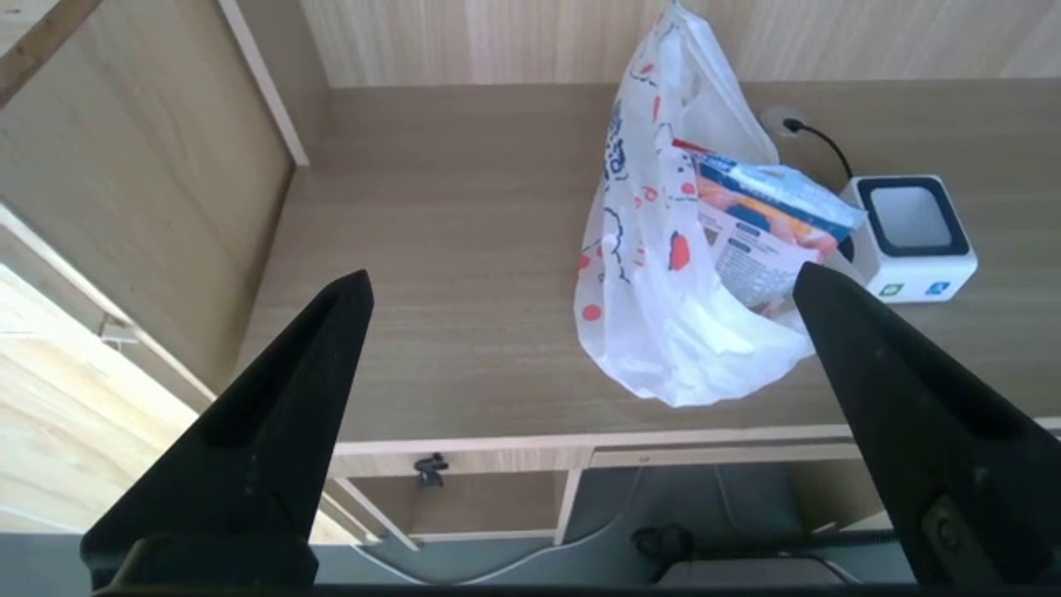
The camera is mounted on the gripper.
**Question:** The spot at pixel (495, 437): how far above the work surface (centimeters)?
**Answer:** 0.0 cm

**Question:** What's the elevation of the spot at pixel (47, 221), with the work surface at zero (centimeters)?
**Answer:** 18.8 cm

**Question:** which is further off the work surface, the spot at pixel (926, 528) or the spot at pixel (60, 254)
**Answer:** the spot at pixel (926, 528)

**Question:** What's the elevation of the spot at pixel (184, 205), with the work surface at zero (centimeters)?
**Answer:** 10.3 cm

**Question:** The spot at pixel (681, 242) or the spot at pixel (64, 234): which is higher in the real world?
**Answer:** the spot at pixel (64, 234)

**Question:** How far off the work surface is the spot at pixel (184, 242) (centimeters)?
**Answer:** 8.5 cm

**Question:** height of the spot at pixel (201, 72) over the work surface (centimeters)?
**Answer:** 15.4 cm

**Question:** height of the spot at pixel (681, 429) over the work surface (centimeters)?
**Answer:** 0.0 cm

